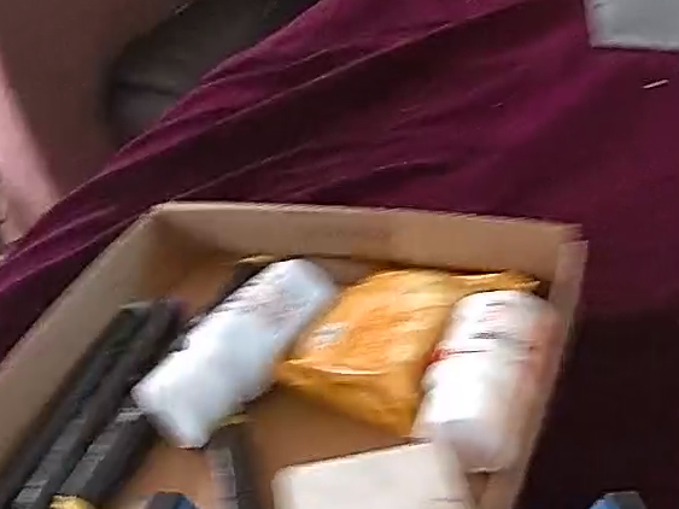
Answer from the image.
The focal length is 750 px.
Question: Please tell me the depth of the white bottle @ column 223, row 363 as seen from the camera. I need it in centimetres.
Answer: 26.1 centimetres

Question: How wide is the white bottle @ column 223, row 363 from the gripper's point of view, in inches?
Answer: 1.3 inches

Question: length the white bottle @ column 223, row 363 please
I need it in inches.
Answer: 3.4 inches

